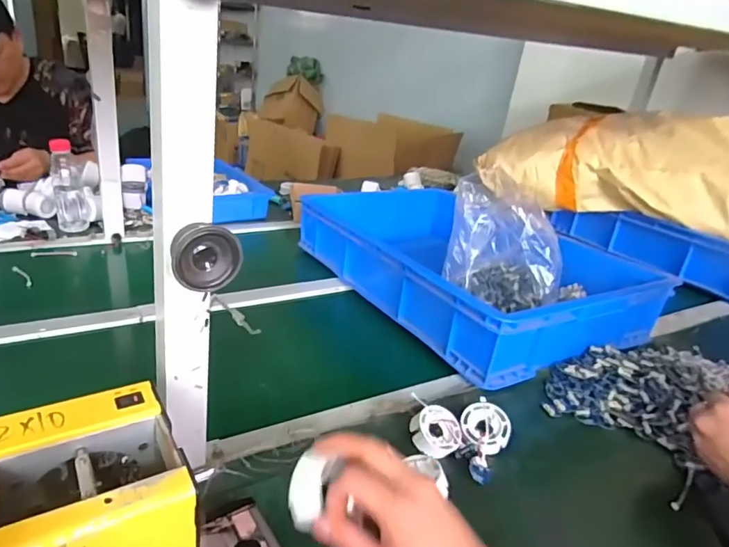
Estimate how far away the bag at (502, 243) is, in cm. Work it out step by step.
Edges: (477, 175), (477, 298)
Real size ≈ 20.9 cm
Size in the image = 298 - 175 = 123 px
Focal length ≈ 480 px
Distance = focal length · real size / size in the image = 480 · 20.9 / 123 = 81.6 cm
